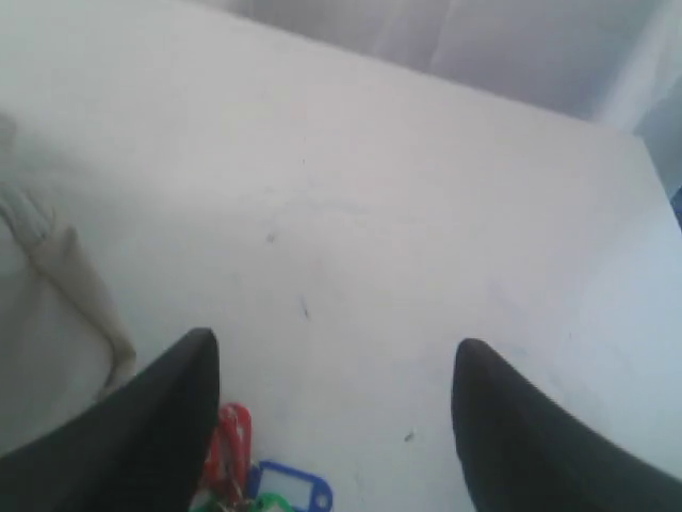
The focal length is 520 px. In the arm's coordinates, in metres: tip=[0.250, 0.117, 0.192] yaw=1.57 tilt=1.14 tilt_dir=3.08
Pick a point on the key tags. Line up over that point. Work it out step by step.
Key tags: pixel (268, 485)
Where the gripper would land: below the picture
Offset right in the picture ≈ -0.011 m
Offset up in the picture ≈ 0.043 m
Picture right, in the arm's axes = (cos(yaw), sin(yaw)) = (cos(1.57), sin(1.57)) = (0.001, 1.000)
Picture up, in the arm's axes = (-sin(yaw), cos(yaw)) = (-1.000, 0.001)
Move = offset right × picture right + offset up × picture up = -0.011 × (0.001, 1.000) + 0.043 × (-1.000, 0.001) = (-0.043, -0.011) m
New position = tip + move = (0.250, 0.117) + (-0.043, -0.011) = (0.207, 0.106) m
Length of the move = √((-0.043)² + (-0.011)²) = 0.044 m
Lined up already (within 0.02 m)? 0.044 ≥ 0.02, so no
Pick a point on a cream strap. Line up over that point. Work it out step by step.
Cream strap: pixel (86, 300)
Where the gripper would land: below the picture
Offset right in the picture ≈ -0.114 m
Offset up in the picture ≈ 0.109 m
Picture right, in the arm's axes = (cos(yaw), sin(yaw)) = (cos(1.57), sin(1.57)) = (0.001, 1.000)
Picture up, in the arm's axes = (-sin(yaw), cos(yaw)) = (-1.000, 0.001)
Move = offset right × picture right + offset up × picture up = -0.114 × (0.001, 1.000) + 0.109 × (-1.000, 0.001) = (-0.109, -0.114) m
New position = tip + move = (0.250, 0.117) + (-0.109, -0.114) = (0.141, 0.003) m
Length of the move = √((-0.109)² + (-0.114)²) = 0.158 m
Lined up already (within 0.02 m)? 0.158 ≥ 0.02, so no
